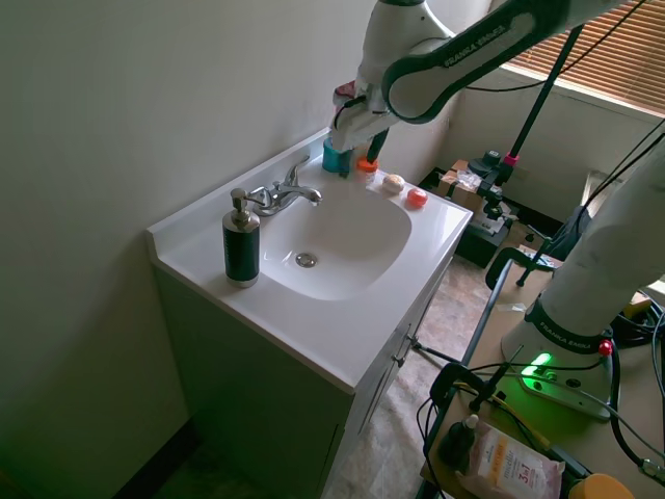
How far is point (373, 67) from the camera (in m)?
0.681
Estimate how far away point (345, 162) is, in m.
0.825
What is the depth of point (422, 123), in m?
0.625
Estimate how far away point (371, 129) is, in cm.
77.8
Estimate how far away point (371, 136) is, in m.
0.796
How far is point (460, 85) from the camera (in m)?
0.560
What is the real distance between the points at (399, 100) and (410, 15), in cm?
13.5
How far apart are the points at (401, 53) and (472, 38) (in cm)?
15.3
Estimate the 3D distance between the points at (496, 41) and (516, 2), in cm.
4.4
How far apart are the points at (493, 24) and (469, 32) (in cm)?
3.0
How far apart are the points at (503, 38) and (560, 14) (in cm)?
6.3
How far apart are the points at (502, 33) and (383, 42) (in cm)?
19.7
